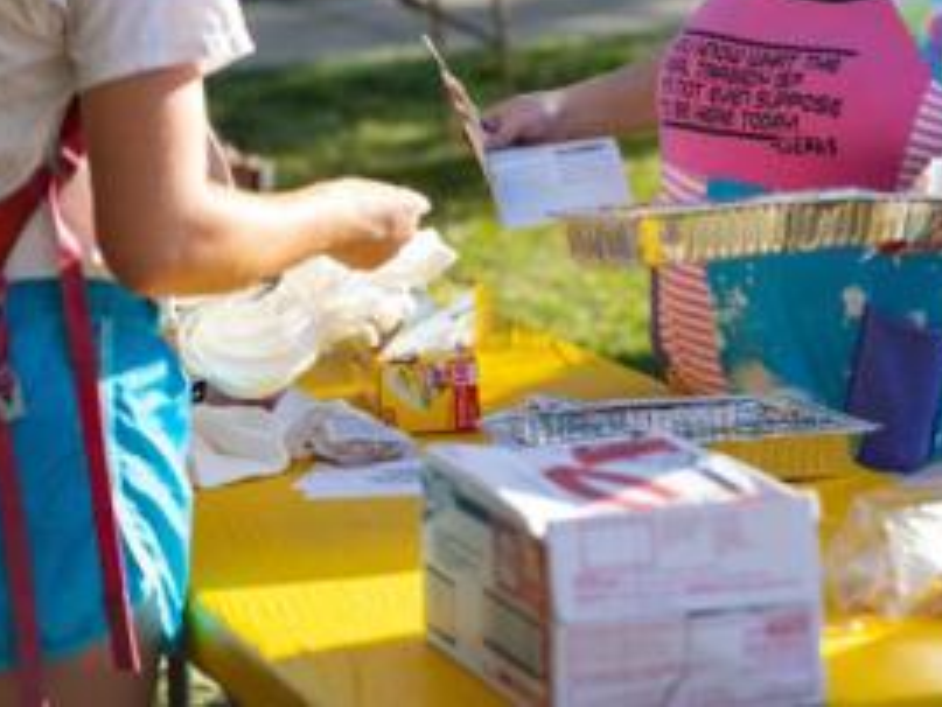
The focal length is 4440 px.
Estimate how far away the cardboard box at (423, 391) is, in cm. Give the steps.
Endpoints: (377, 392), (480, 393)
Physical span: about 11.8 cm
Span in the image = sqrt((480 - 377)^2 + (393 - 392)^2) = 103 px
Depth = focal length * physical span / span in the image = 4440 * 11.8 / 103 = 508.7 cm
